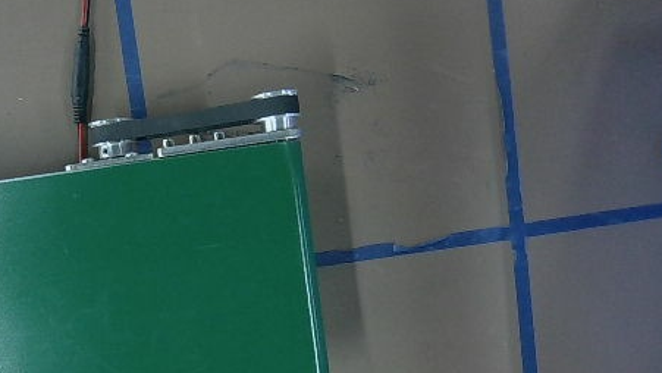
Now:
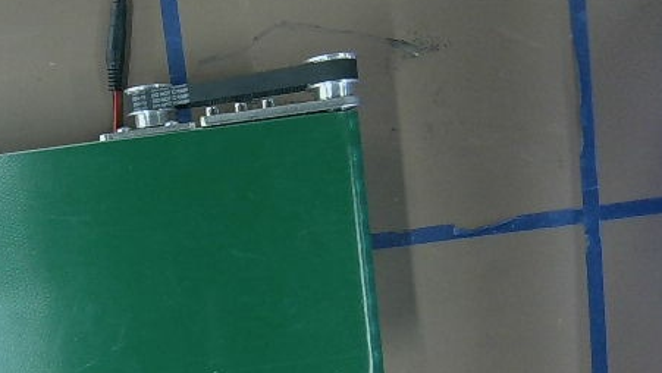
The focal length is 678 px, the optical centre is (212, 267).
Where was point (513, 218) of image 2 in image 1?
[447, 235]
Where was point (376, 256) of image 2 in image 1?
[321, 273]
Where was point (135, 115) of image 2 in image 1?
[99, 146]
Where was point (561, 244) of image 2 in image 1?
[491, 259]
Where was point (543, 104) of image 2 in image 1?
[471, 133]
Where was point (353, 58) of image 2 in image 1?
[294, 94]
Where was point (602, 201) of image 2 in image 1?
[527, 220]
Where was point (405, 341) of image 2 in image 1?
[353, 351]
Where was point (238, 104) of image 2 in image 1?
[192, 137]
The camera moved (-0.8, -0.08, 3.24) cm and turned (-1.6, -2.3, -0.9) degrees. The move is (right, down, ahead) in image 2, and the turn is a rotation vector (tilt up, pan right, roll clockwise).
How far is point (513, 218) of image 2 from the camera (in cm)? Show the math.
Match in image 1: (447, 235)
Lens distortion: small
Without the rotation = (447, 235) rotated by (1.6, 2.3, 0.9) degrees = (479, 219)
Shift in x = 479 − 513 = -34 px
Pixels from centre = 479 − 212 = 267 px
Depth = (focal length × move right − pixels from centre × move ahead) / shift = (678 × (-0.8) − 267 × 3.24) / (-34) = (-542.4 − 865.08) / (-34) = -1407.48 / (-34) = 41.4 cm
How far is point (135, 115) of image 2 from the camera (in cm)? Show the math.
Match in image 1: (99, 146)
Lens distortion: small
Without the rotation = (99, 146) rotated by (1.6, 2.3, 0.9) degrees = (128, 126)
Shift in y = 126 − 115 = 11 px
Pixels from centre = 126 − 267 = -141 px
Depth = (focal length × move down − pixels from centre × move ahead) / shift = (678 × (-0.08) − (-141) × 3.24) / 11 = (-54.24 − (-456.84)) / 11 = 402.6 / 11 = 36.6 cm
